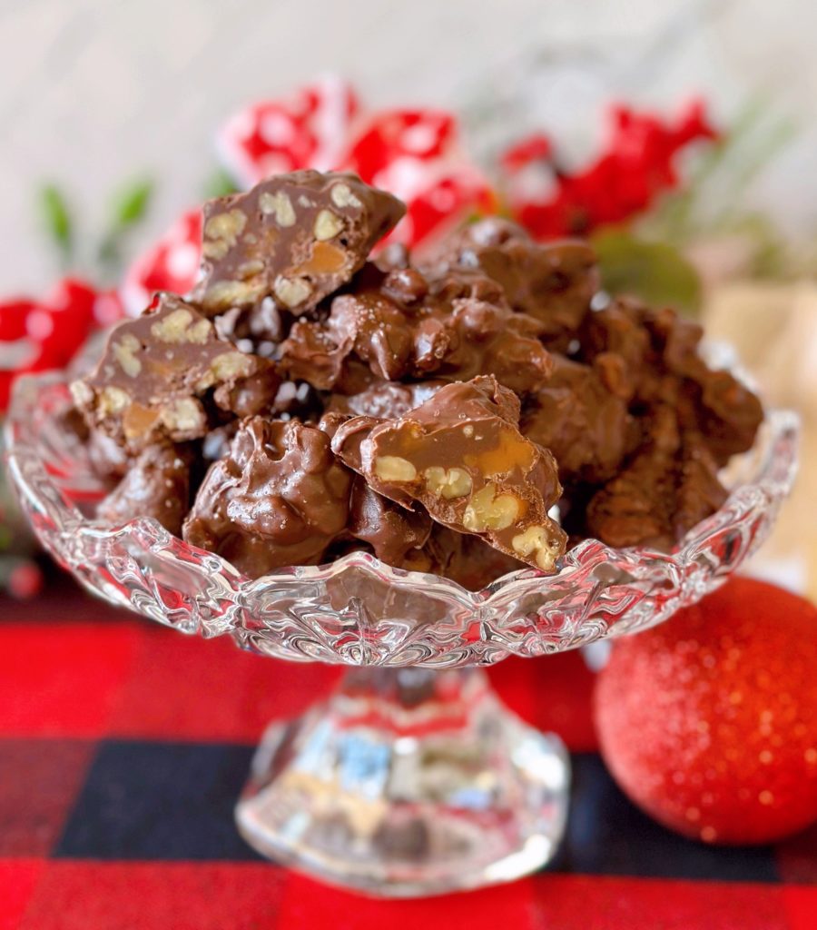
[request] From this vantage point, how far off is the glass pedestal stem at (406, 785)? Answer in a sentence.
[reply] The z-distance from the camera to the glass pedestal stem at (406, 785) is 42.8cm.
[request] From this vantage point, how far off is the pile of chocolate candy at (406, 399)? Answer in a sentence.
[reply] The z-distance from the camera to the pile of chocolate candy at (406, 399) is 34.6cm.
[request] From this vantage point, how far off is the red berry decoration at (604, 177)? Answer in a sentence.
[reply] The z-distance from the camera to the red berry decoration at (604, 177) is 56.0cm.
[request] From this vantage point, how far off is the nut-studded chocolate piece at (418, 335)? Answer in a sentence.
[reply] The z-distance from the camera to the nut-studded chocolate piece at (418, 335) is 34.6cm.
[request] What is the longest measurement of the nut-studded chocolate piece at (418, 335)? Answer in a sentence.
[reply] The estimate for the length of the nut-studded chocolate piece at (418, 335) is 5.8cm.
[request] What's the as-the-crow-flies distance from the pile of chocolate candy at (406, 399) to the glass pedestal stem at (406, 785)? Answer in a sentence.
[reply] As the crow flies, the pile of chocolate candy at (406, 399) to the glass pedestal stem at (406, 785) is 13.2cm.
